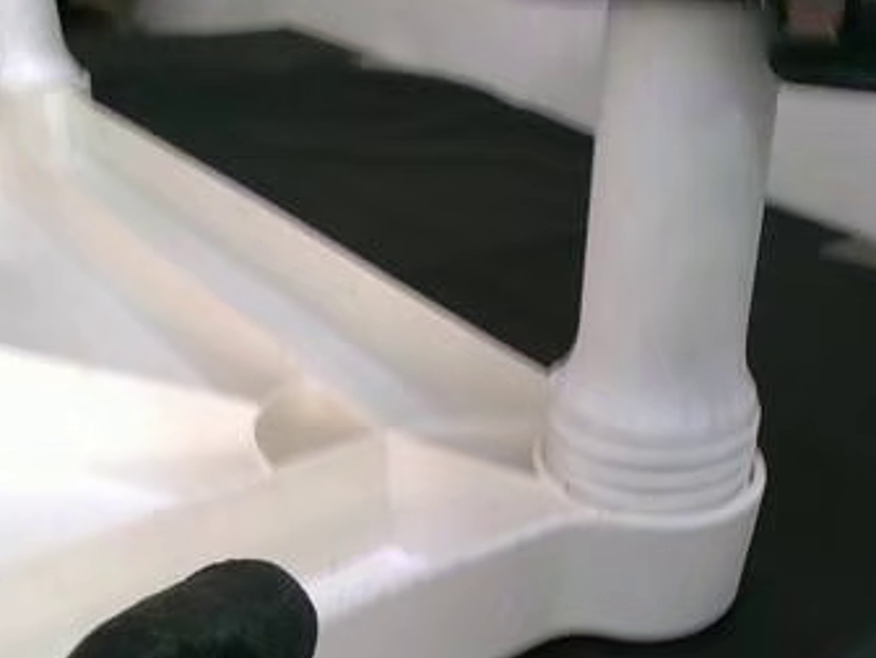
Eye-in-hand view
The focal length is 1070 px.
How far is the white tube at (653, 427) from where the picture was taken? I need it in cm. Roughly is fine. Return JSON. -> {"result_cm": 25}
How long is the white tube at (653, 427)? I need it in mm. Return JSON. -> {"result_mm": 107}
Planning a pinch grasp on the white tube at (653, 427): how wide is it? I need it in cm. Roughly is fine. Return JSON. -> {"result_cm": 4}
